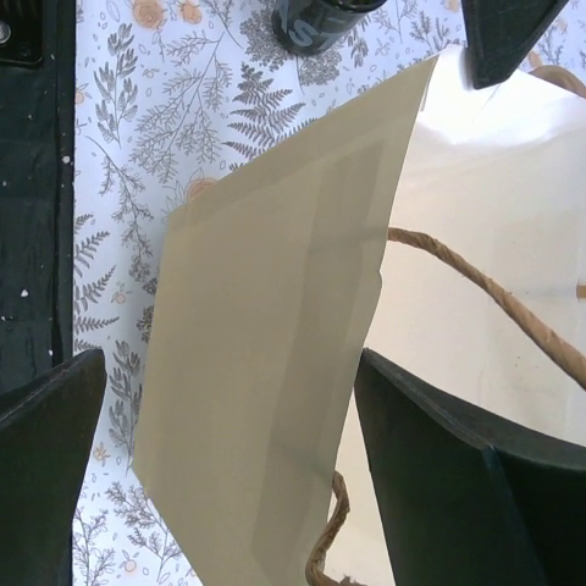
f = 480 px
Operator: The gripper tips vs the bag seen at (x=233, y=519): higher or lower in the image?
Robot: The gripper tips are higher in the image.
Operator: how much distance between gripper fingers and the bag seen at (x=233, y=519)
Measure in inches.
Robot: Estimated at 3.2 in.
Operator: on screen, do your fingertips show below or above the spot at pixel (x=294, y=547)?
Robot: In the photo, the fingertips are above the spot at pixel (x=294, y=547).
